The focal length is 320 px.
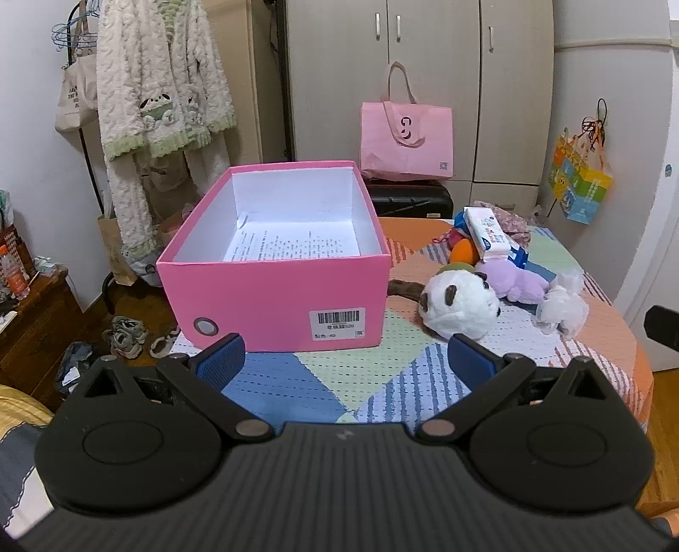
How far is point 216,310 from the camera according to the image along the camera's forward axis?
270 mm

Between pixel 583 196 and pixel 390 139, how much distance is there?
0.66m

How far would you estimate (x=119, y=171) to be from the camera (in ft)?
2.37

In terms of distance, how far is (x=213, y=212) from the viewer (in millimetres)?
395

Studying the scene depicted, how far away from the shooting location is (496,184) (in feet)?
3.82

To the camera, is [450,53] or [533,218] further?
[533,218]

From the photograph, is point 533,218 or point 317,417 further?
point 533,218

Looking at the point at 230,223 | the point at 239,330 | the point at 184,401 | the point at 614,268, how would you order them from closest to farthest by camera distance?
the point at 184,401, the point at 239,330, the point at 230,223, the point at 614,268

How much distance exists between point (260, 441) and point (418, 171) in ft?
3.35

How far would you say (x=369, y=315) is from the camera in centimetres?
28.1

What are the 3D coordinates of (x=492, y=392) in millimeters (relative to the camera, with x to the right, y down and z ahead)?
(37, 32, 68)

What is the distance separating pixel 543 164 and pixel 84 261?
206.9cm

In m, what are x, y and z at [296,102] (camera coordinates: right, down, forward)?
(-0.165, -0.564, 1.013)

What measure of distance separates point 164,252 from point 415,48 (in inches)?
41.50

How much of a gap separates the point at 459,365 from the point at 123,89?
94.0 centimetres

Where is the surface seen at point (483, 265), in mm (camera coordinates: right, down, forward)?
(174, 4, 365)

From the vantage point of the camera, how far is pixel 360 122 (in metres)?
1.05

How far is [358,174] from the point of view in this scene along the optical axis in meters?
0.44

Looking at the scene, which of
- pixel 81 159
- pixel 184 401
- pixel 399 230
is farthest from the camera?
pixel 81 159

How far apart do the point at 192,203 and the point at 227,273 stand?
1.09 m

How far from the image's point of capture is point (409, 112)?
959mm

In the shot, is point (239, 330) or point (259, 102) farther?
point (259, 102)

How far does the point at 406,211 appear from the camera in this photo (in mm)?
994
